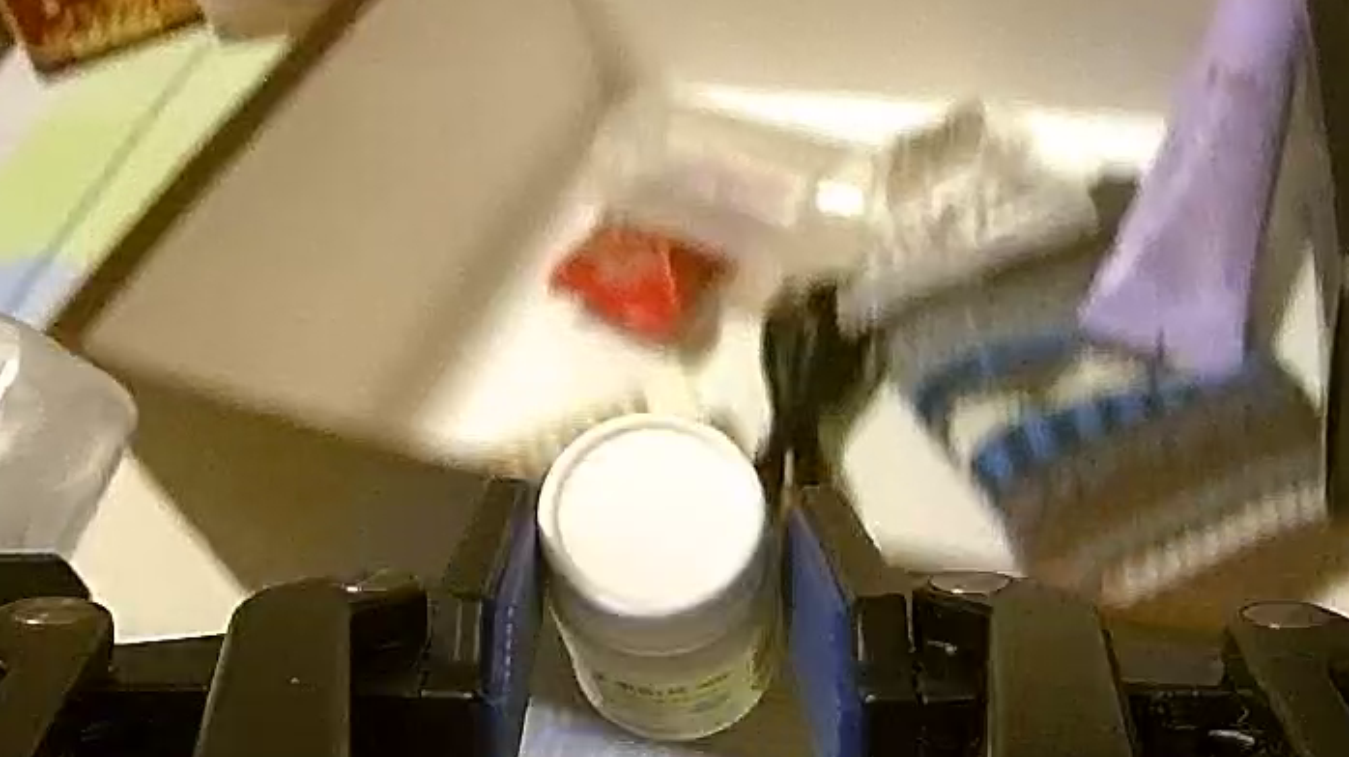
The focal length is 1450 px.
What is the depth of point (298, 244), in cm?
41.0
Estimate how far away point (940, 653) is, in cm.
9.9
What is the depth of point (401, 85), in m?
0.45
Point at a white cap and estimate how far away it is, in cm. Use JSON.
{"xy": [654, 576], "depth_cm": 12.9}
